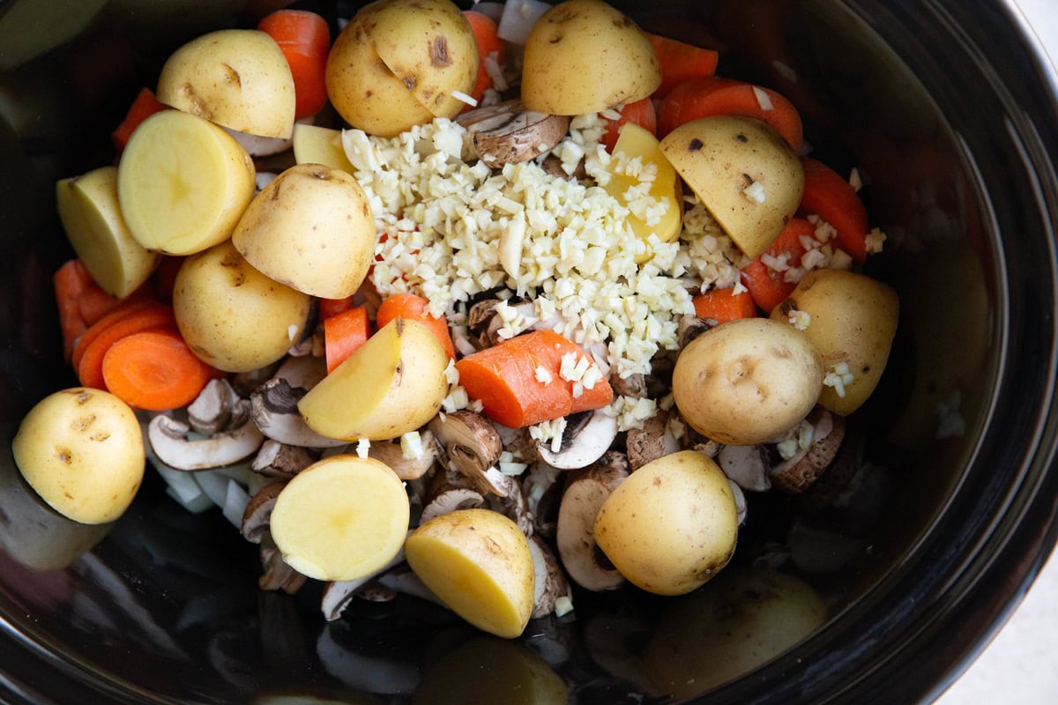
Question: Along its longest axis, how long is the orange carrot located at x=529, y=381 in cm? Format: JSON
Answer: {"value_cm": 4.8}

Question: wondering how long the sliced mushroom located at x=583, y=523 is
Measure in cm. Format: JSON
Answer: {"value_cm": 4.4}

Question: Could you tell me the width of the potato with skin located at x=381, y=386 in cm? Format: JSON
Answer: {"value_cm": 2.9}

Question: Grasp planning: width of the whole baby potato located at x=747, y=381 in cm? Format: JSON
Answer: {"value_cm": 3.7}

